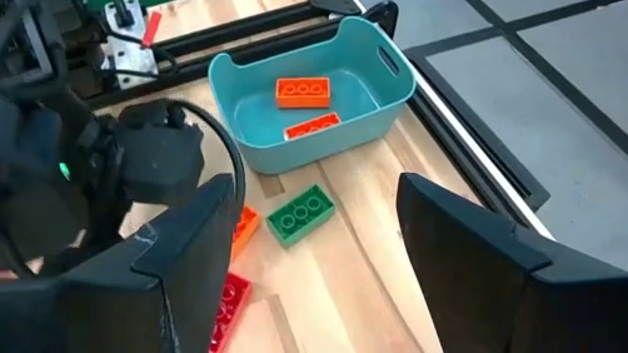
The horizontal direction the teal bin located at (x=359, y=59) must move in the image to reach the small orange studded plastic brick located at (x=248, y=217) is left.
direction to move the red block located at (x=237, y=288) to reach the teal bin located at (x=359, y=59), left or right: right
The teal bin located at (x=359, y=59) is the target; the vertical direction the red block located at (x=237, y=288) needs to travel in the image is up.
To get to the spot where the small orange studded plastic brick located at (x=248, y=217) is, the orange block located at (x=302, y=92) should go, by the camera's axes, 57 mm to the left, 132 mm down and 94 mm back.
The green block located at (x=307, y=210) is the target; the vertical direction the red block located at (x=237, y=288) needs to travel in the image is up.
